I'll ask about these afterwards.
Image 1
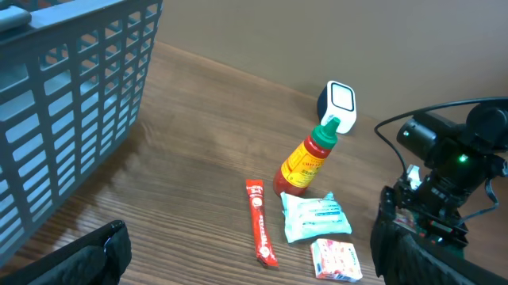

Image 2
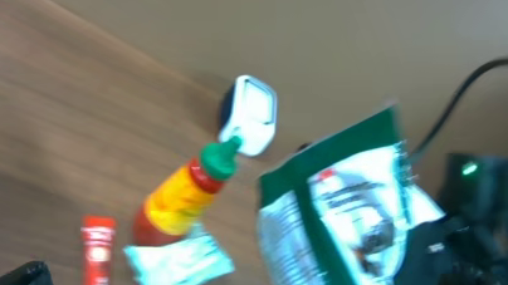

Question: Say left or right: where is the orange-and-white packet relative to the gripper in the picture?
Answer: left

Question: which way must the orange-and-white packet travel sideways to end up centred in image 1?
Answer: left

